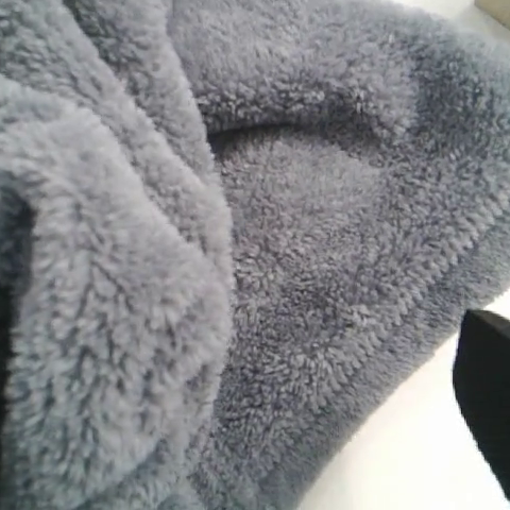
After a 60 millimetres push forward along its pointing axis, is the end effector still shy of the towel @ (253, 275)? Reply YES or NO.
NO
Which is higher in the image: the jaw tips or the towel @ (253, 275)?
the towel @ (253, 275)
